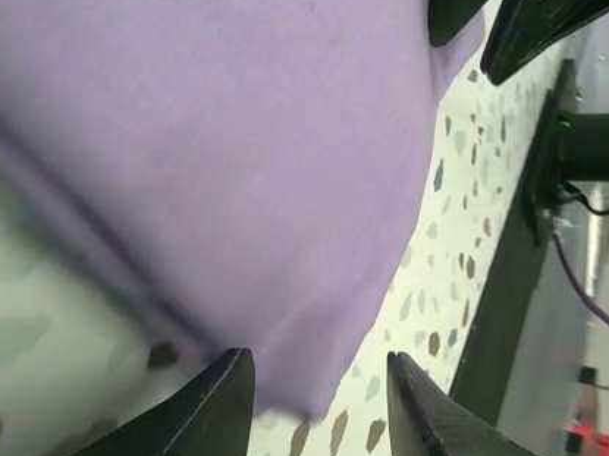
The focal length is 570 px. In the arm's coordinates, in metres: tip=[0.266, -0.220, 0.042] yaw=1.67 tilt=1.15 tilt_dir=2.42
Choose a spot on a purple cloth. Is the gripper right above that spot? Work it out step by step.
Purple cloth: at (204, 87)
Spot straight below the gripper: (234, 344)
Offset right in the picture ≈ -0.014 m
Offset up in the picture ≈ 0.068 m
Picture right, in the arm's axes = (cos(yaw), sin(yaw)) = (cos(1.67), sin(1.67)) = (-0.099, 0.995)
Picture up, in the arm's axes = (-sin(yaw), cos(yaw)) = (-0.995, -0.099)
Move = offset right * picture right + offset up * picture up = -0.014 * (-0.099, 0.995) + 0.068 * (-0.995, -0.099) = (-0.066, -0.021) m
Goal = tip + move = (0.266, -0.220) + (-0.066, -0.021) = (0.200, -0.241) m
Length of the move = sqrt((-0.066)^2 + (-0.021)^2) = 0.069 m
Lined up (within 0.02 m)? 0.069 >= 0.02, so no
